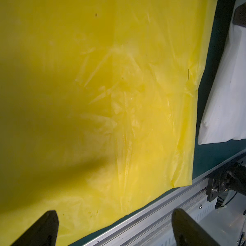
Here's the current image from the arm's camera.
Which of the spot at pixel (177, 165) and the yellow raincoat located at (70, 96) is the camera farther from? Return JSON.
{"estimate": "spot at pixel (177, 165)"}

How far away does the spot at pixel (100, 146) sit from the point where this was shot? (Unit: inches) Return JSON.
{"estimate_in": 5.3}

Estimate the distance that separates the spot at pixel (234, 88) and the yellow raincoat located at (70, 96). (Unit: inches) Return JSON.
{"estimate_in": 9.4}

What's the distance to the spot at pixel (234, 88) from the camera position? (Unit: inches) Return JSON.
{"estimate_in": 8.5}

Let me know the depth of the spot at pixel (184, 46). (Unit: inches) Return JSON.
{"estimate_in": 6.1}

